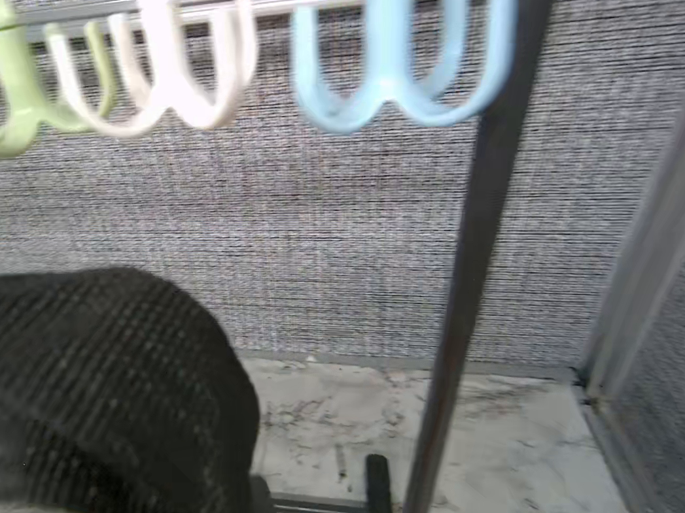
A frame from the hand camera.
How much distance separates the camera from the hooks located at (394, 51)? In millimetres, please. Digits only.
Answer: 152
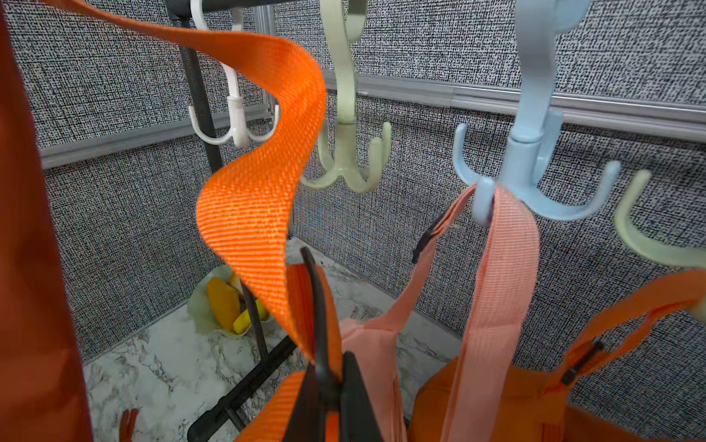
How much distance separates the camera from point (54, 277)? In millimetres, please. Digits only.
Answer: 116
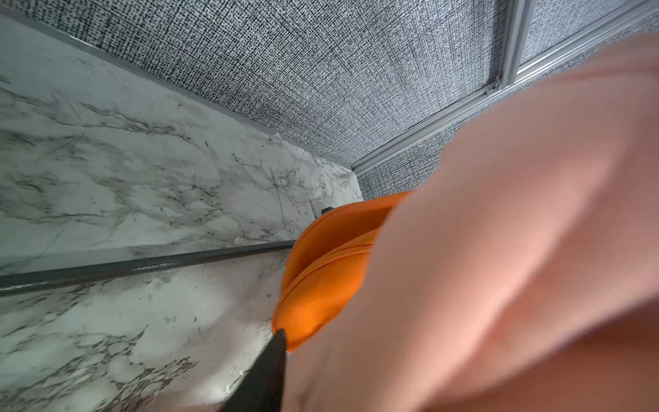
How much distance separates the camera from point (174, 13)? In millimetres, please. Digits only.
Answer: 263
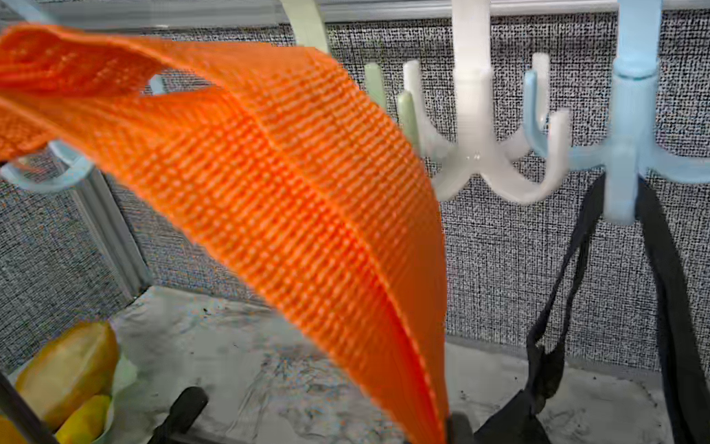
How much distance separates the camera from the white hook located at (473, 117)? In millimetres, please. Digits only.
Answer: 165
